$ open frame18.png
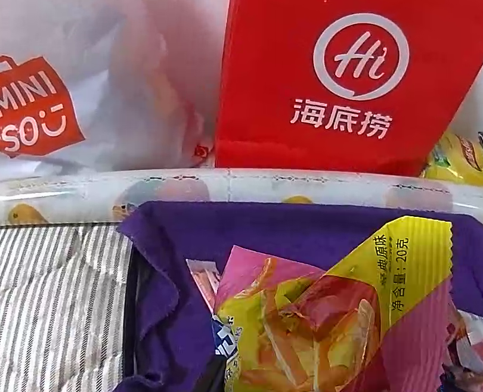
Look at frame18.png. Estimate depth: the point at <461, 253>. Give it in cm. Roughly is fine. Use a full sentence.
The point at <461, 253> has a depth from the camera of 32 cm.

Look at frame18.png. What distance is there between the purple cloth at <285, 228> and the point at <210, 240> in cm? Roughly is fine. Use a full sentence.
The 3D distance between the purple cloth at <285, 228> and the point at <210, 240> comes to 7 cm.

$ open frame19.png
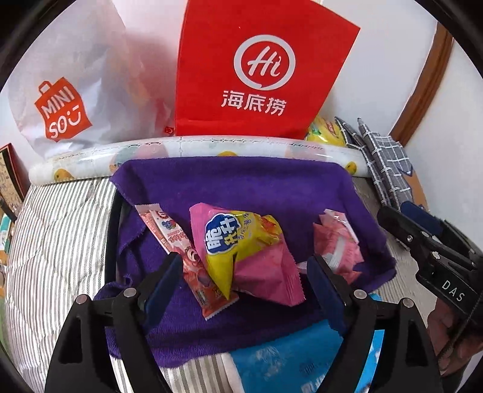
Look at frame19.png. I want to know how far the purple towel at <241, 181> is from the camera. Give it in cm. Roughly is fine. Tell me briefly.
The depth of the purple towel at <241, 181> is 25 cm.

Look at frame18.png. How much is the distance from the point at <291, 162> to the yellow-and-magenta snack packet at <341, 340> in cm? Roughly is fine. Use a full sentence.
distance from the point at <291, 162> to the yellow-and-magenta snack packet at <341, 340> is roughly 29 cm

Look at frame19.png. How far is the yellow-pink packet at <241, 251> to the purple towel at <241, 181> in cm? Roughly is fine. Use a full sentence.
The straight-line distance between the yellow-pink packet at <241, 251> and the purple towel at <241, 181> is 13 cm.

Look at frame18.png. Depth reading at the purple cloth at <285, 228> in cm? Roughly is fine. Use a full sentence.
Along the camera's viewing axis, the purple cloth at <285, 228> is 32 cm out.

